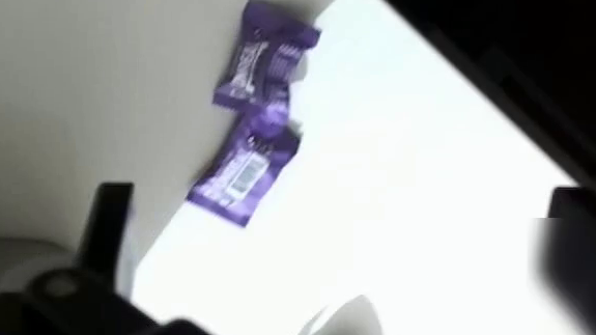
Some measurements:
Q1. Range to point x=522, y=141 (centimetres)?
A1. Close to 56.0 cm.

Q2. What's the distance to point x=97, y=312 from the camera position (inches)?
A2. Around 4.2 in.

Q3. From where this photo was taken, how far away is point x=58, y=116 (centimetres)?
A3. Approximately 44.6 cm.

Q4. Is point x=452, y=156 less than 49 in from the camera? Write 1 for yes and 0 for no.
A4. 1

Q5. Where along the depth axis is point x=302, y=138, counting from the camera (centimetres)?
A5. Around 50.4 cm.

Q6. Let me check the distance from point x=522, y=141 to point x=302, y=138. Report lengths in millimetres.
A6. Best guess: 163 mm.

